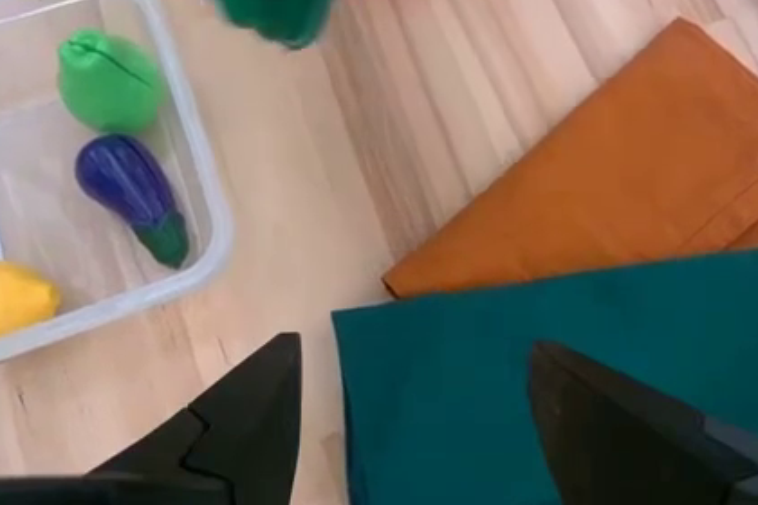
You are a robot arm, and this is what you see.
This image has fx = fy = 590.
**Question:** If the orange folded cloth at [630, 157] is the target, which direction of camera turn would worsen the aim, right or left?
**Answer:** left

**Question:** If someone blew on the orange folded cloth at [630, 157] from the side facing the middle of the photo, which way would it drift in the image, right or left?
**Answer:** right

